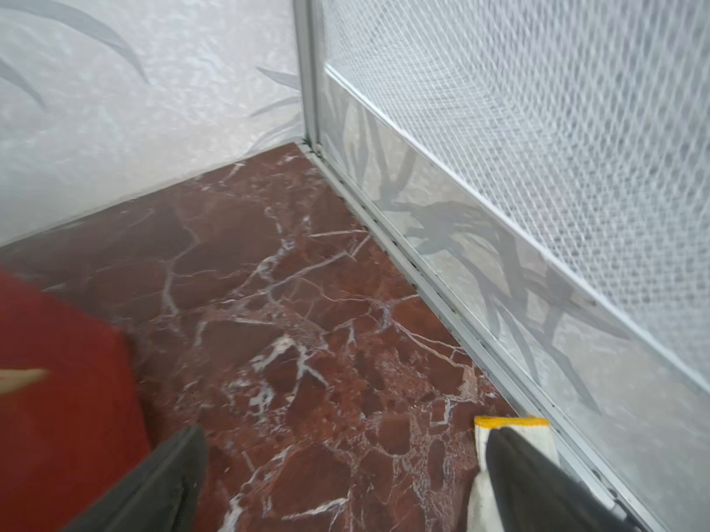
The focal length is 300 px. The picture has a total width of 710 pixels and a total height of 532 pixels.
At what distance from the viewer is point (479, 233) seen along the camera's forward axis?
36.2 cm

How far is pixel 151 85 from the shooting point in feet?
1.371

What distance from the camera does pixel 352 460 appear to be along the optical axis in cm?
28.5

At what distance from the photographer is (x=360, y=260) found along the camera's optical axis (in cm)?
41.5

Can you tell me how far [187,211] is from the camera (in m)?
0.452

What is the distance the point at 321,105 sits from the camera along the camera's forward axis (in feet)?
1.789

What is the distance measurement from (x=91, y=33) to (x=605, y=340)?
2.120 feet

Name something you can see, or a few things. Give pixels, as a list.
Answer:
- bag (19, 346)
- white glove (513, 425)

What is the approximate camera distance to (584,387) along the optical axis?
32.5cm

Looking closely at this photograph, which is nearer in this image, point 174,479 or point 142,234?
point 174,479

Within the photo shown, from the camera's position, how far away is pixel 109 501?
6.2cm

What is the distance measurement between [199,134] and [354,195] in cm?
28.0

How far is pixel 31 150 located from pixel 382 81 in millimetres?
479

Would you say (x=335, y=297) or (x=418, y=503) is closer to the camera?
(x=418, y=503)

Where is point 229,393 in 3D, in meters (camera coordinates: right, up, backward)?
(-0.134, -0.126, -0.312)

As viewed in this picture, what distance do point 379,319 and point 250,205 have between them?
0.859 feet

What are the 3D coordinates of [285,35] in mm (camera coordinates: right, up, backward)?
(-112, 342, -472)

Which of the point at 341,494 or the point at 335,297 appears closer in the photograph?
the point at 341,494
